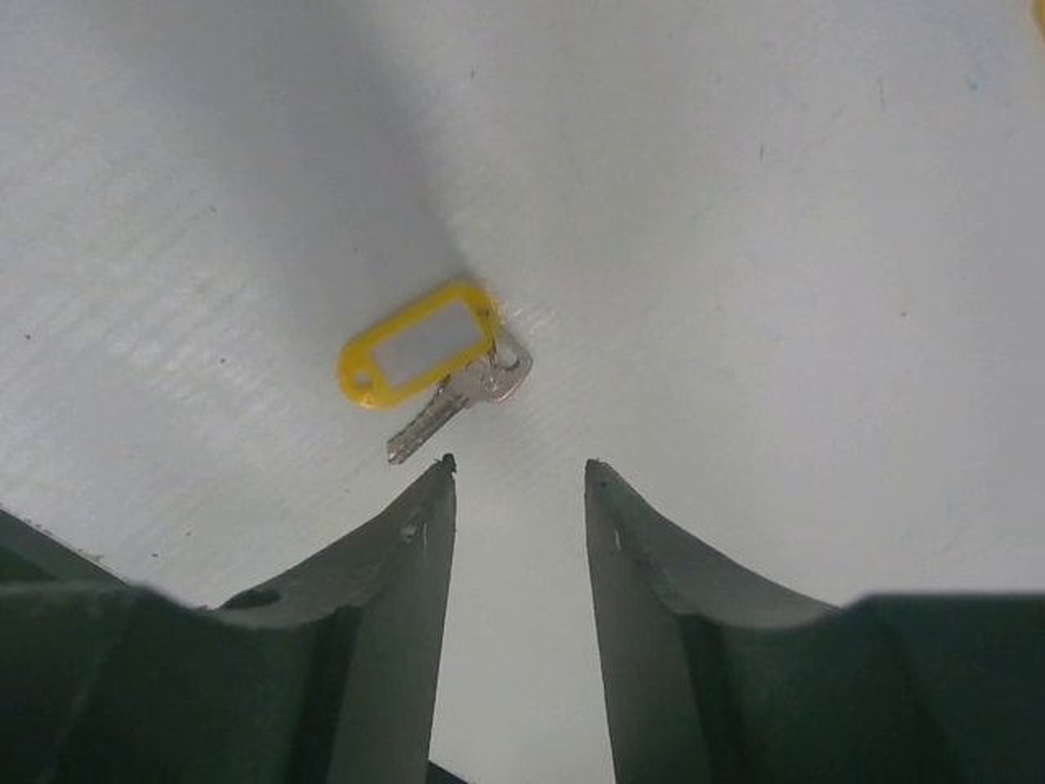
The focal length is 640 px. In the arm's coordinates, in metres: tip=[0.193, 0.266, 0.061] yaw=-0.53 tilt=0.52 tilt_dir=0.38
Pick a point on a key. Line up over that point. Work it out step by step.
Key: at (492, 376)
Going straight down, the gripper lands at: (465, 388)
Error right in the picture: about 0.008 m
Error up in the picture: about 0.002 m
Picture right, in the arm's axes = (cos(yaw), sin(yaw)) = (cos(-0.53), sin(-0.53)) = (0.863, -0.506)
Picture up, in the arm's axes = (-sin(yaw), cos(yaw)) = (0.506, 0.863)
Move = error right * picture right + error up * picture up = 0.008 * (0.863, -0.506) + 0.002 * (0.506, 0.863) = (0.008, -0.002) m
Goal = tip + move = (0.193, 0.266) + (0.008, -0.002) = (0.201, 0.264) m
Distance to move = sqrt(0.008^2 + (-0.002)^2) = 0.008 m
Lined up to begin with (within 0.02 m)? 0.008 < 0.02, so yes
